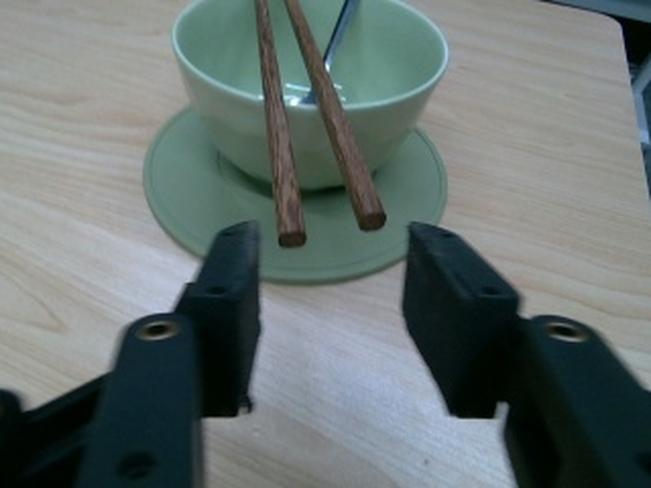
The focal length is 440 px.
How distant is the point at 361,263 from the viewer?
19.6 centimetres

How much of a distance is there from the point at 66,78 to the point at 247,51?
0.135 m

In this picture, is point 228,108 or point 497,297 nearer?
point 497,297

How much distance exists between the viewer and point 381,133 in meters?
0.174

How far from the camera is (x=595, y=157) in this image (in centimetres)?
27.4

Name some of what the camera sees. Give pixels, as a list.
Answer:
- green bowl (395, 92)
- chopsticks (336, 127)

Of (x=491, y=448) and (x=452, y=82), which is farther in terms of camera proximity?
(x=452, y=82)

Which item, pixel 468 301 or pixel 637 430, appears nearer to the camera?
pixel 637 430

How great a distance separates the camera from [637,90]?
1.589 metres

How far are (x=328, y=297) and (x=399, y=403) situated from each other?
5.0 centimetres

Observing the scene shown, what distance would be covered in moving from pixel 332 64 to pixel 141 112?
0.117 metres

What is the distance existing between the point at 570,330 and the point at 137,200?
0.196 metres

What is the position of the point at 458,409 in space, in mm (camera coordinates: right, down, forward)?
(24, 30, 80)

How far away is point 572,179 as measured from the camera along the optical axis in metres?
0.257

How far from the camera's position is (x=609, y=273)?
0.699 ft

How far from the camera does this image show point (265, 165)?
7.39 inches

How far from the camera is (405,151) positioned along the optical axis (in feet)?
0.821

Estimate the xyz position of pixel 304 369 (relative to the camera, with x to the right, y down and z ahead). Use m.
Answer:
(-0.008, 0.047, 0.165)
